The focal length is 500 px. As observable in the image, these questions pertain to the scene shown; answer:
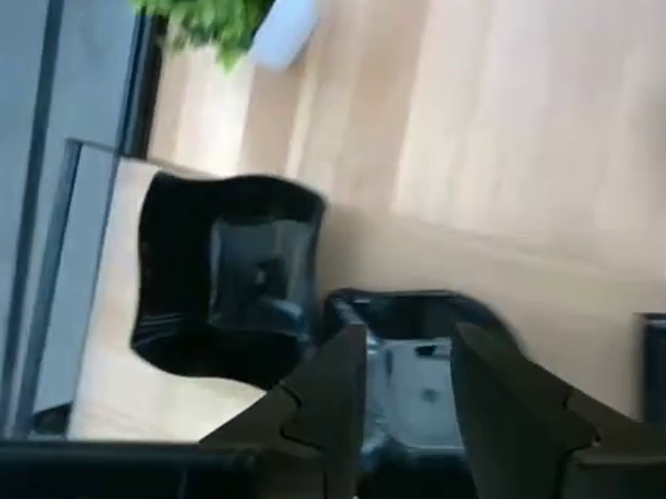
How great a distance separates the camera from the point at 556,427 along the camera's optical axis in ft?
0.200

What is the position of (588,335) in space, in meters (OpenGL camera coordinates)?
(0.167, -0.057, -0.316)

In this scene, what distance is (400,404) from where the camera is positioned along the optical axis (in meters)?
0.186

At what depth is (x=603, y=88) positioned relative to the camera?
320mm

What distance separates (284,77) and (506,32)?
17.1 centimetres

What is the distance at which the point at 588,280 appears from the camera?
1.041 feet

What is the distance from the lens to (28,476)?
1.38 inches

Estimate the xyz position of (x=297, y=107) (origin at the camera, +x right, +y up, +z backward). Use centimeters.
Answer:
(-2.8, 11.2, -39.8)

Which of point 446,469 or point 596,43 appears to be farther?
point 596,43

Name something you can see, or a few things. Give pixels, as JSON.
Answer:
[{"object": "wavy plate", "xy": [231, 280]}]

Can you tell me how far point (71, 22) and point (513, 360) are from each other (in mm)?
2000

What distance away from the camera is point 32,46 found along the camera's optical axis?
69.10 inches

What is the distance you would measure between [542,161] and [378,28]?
0.158 meters

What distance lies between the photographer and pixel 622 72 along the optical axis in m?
0.317

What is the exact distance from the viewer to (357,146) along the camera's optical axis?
0.378m

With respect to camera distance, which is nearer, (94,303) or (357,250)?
(357,250)

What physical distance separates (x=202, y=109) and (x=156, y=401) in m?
0.255

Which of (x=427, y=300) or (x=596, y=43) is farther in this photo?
(x=596, y=43)
